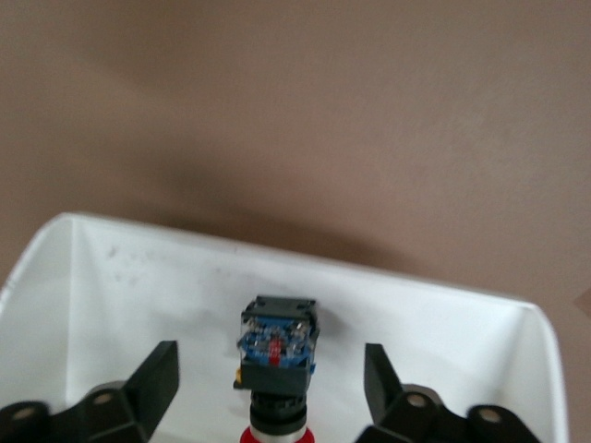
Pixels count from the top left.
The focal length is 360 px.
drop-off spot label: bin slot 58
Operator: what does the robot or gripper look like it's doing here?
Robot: it seems to be picking up or dropping off a switch-like part at a white bin.
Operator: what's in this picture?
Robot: a black and blue switch-like part with a red end sits between two black gripper fingers, over a white plastic bin on a brown surface.
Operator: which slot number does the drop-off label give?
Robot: the label says slot 58.
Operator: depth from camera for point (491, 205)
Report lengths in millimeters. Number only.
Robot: 308
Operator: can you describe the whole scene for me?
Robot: a white plastic bin with rounded corners rests on a plain brown surface. two black gripper fingers reach in from the bottom of the view, with a part between them that has a black and blue body and a red end. the bin looks otherwise empty apart from a few faint marks on its wall.
